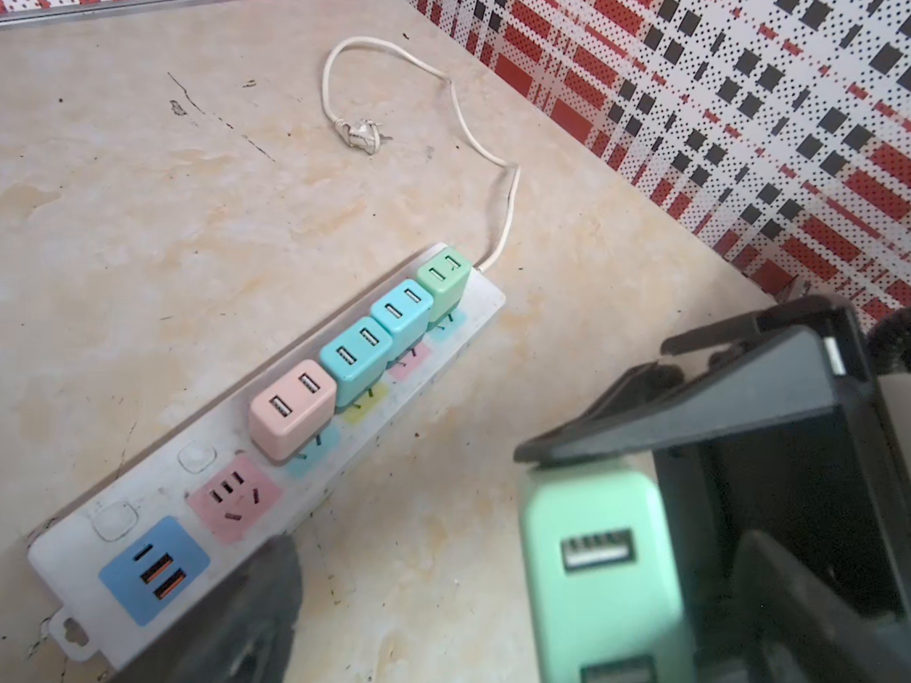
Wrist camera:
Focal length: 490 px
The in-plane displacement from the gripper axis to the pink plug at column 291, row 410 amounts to 11.7cm left and 8.3cm down.
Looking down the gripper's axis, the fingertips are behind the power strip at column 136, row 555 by 9.5cm.
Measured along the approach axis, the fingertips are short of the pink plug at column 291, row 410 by 14.0cm.
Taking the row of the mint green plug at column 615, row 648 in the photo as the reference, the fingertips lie above it.
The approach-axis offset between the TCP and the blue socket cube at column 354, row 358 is 17.5cm.
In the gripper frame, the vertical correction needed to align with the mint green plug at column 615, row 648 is 0.9cm down.
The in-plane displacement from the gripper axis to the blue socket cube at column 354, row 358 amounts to 9.3cm left and 7.7cm down.
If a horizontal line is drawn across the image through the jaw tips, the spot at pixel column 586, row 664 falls below it.
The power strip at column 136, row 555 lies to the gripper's left.
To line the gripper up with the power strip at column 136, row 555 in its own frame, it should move 18.4cm left and 13.0cm down.
